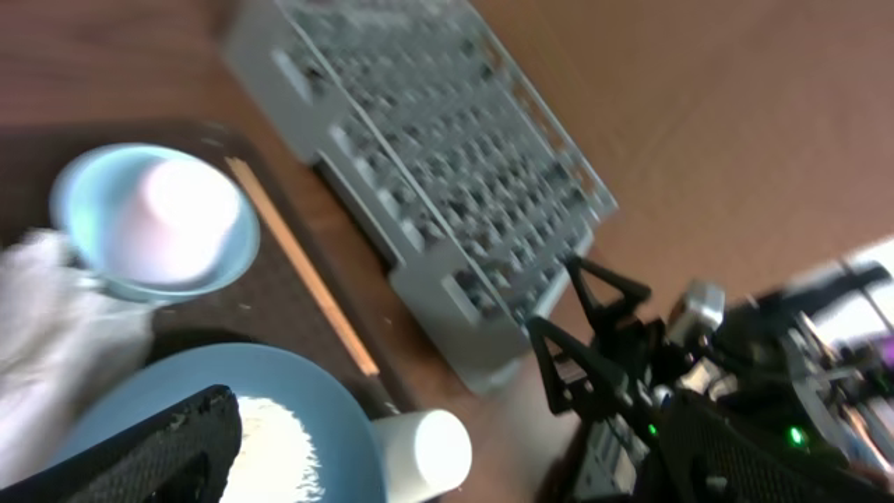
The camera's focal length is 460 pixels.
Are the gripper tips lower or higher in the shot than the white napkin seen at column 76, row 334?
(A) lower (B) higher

(A) lower

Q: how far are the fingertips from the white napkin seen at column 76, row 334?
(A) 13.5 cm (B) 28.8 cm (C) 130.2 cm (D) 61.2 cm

(B) 28.8 cm

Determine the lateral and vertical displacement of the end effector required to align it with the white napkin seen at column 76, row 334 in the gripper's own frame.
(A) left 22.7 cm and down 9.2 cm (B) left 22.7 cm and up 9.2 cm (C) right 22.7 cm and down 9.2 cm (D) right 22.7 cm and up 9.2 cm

(A) left 22.7 cm and down 9.2 cm

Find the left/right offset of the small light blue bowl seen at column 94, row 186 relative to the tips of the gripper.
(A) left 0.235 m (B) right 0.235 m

(A) left 0.235 m

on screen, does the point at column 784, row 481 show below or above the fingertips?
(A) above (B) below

(B) below

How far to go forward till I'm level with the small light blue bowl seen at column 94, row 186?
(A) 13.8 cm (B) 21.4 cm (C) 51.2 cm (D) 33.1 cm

(B) 21.4 cm

